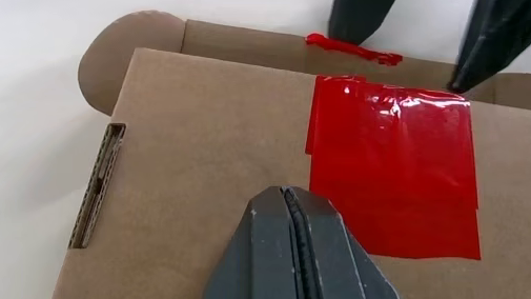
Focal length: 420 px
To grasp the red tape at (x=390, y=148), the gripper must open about 42 mm.
